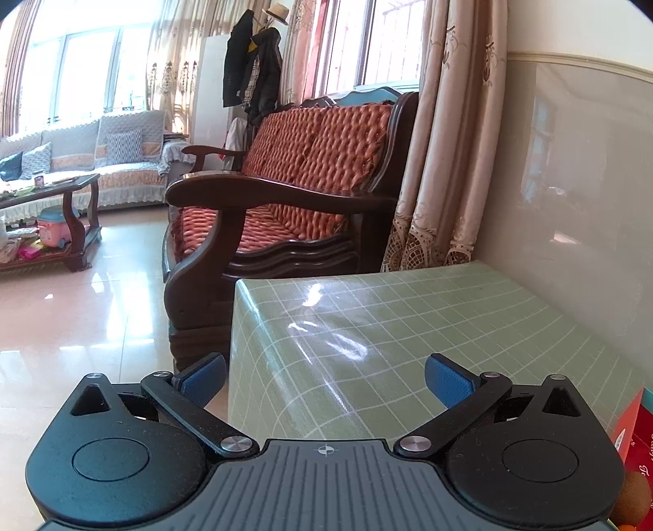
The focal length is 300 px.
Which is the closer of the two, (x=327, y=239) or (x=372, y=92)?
(x=327, y=239)

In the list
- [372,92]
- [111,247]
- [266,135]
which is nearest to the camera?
[372,92]

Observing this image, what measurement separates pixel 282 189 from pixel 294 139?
81.7cm

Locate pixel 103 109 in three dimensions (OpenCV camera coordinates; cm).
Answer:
(-246.2, -190.9, 228.8)

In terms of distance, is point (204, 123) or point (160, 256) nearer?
point (160, 256)

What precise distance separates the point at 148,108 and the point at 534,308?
11.921ft

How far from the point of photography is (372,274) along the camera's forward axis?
18.76 inches

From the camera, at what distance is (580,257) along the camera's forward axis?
1.492ft

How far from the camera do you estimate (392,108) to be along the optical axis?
0.754 meters

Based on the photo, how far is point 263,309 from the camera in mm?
351

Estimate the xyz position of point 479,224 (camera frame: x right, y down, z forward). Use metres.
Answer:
(0.359, -0.136, 0.644)

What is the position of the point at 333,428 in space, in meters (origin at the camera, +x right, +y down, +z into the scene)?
(0.005, 0.113, 0.219)

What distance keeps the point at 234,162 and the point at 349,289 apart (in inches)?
79.28

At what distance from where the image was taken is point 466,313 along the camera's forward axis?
1.366 ft

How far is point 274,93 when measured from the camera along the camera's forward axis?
1.802m

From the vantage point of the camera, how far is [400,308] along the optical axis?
1.318 ft

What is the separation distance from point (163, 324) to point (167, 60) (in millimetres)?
3156

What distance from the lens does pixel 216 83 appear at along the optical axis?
2.356 metres

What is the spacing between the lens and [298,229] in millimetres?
1087

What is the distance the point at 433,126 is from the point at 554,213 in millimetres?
328

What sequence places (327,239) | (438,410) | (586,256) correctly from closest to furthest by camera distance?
(438,410) < (586,256) < (327,239)

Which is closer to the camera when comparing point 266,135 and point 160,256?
point 160,256

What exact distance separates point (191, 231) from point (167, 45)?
3180 millimetres
